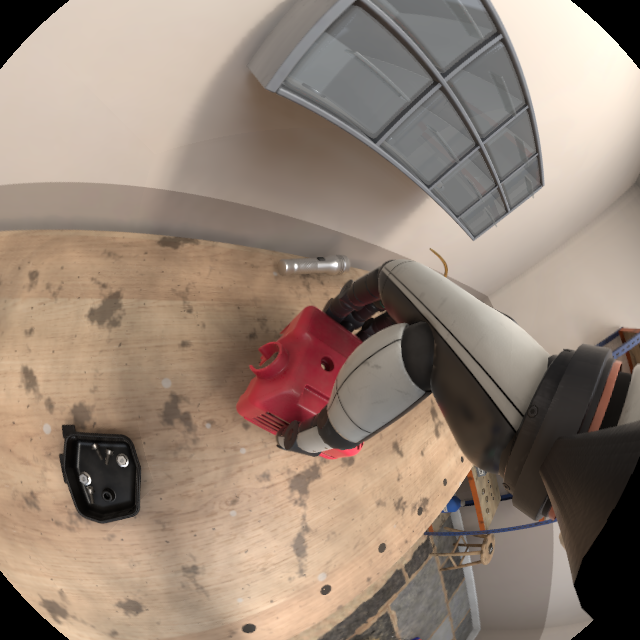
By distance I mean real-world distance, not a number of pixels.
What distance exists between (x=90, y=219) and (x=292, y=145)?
0.33 meters

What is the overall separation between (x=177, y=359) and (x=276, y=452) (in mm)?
166

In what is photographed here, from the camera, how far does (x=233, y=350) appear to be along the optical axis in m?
0.31

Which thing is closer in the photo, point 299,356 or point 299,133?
point 299,356

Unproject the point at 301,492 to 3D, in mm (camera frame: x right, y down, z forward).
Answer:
(-24, 220, 258)

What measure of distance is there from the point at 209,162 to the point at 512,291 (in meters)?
1.87

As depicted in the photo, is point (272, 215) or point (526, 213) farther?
point (526, 213)

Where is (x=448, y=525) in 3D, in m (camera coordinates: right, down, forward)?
(1.159, 1.854, 1.437)

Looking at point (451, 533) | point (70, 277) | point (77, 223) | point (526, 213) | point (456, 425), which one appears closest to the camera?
point (456, 425)

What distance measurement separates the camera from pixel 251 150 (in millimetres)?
270

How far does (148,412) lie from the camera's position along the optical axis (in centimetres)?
20.5

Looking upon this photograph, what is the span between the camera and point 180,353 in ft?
0.85

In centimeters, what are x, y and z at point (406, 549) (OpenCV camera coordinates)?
(15.3, 40.7, 27.9)

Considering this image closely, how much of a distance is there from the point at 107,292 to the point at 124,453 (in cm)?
19.4

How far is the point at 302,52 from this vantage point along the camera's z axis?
0.08 m

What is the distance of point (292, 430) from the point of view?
166 millimetres

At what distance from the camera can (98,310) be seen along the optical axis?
21.1cm

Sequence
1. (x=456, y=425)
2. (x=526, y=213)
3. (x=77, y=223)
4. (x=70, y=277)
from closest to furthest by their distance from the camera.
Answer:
(x=456, y=425) < (x=70, y=277) < (x=77, y=223) < (x=526, y=213)

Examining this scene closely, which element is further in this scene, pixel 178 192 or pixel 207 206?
pixel 207 206

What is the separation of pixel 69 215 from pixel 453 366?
1.583 feet

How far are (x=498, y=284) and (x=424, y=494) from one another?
1.49 metres

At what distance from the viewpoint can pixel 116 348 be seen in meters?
0.21

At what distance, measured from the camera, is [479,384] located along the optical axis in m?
0.07
